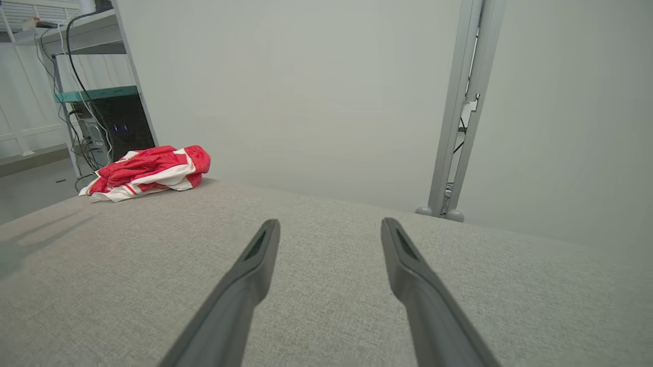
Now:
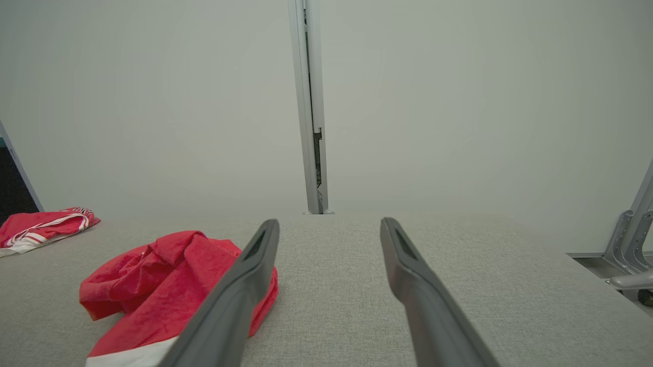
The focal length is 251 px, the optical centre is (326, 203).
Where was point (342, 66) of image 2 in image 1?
[539, 2]
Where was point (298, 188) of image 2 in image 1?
[421, 176]
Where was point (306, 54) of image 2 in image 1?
out of view
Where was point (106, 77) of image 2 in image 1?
[228, 20]
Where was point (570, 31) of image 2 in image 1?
out of view
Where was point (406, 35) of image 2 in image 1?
out of view
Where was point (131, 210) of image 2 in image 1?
[235, 168]
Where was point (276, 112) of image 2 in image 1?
[417, 69]
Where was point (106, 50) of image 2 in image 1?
out of view
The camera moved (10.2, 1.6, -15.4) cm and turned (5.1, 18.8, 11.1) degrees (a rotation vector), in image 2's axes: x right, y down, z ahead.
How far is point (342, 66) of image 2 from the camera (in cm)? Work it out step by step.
In image 1: (539, 2)
Lens distortion: too large to triangulate
Depth ≈ 68.4 cm
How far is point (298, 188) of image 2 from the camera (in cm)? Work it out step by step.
In image 1: (421, 176)
Lens distortion: small
With the camera's turn undone = (421, 176) rotated by (-5.1, -18.8, -11.1) degrees = (330, 191)
Disparity in x = 330 − 298 = 32 px
Pixels from centre = 330 − 326 = 4 px
Depth = (focal length × move right − pixels from centre × move ahead) ÷ disparity = (251 × 10.2 − 4 × (-15.4)) ÷ 32 = (2560.2 − (-61.6)) ÷ 32 = 2621.8 ÷ 32 = 81.9 cm
